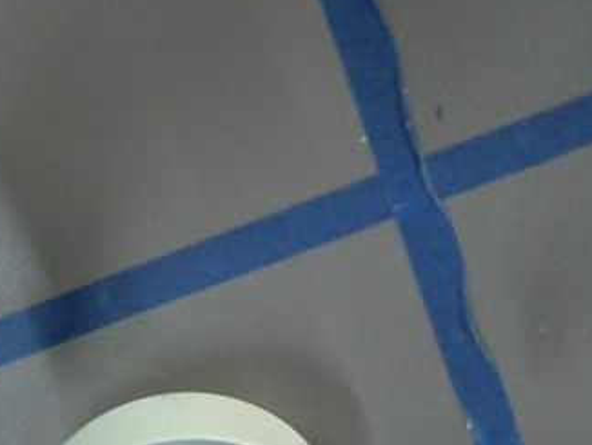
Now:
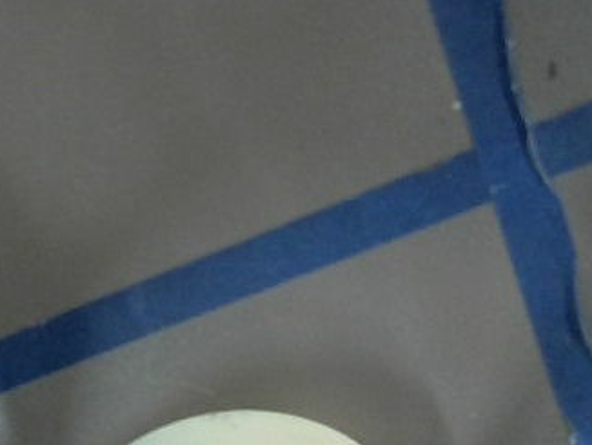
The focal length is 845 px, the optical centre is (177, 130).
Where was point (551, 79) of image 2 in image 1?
[438, 119]
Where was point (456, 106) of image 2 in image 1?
[363, 139]
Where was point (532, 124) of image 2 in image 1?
[425, 155]
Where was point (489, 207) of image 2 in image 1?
[392, 223]
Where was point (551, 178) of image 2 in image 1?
[441, 200]
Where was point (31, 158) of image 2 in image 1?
[20, 172]
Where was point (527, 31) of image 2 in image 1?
[418, 81]
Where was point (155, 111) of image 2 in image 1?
[121, 136]
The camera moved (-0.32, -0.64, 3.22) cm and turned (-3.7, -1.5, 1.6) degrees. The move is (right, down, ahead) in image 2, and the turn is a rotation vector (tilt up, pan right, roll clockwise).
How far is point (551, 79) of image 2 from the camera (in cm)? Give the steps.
Match in image 1: (438, 119)
Lens distortion: small
Corrected for the turn = (438, 119) rotated by (3.7, 1.5, -1.6) degrees = (462, 56)
Disparity in x = 462 − 551 = -89 px
Pixels from centre = 462 − 177 = 285 px
Depth = (focal length × move right − pixels from centre × move ahead) / disparity = (845 × (-0.32) − 285 × 3.22) / (-89) = (-270.4 − 917.7) / (-89) = -1188.1 / (-89) = 13.3 cm
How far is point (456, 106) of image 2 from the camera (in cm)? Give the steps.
Match in image 1: (363, 139)
Lens distortion: small
Corrected for the turn = (363, 139) rotated by (3.7, 1.5, -1.6) degrees = (386, 79)
Disparity in x = 386 − 456 = -70 px
Pixels from centre = 386 − 177 = 209 px
Depth = (focal length × move right − pixels from centre × move ahead) / disparity = (845 × (-0.32) − 209 × 3.22) / (-70) = (-270.4 − 672.98) / (-70) = -943.38 / (-70) = 13.5 cm
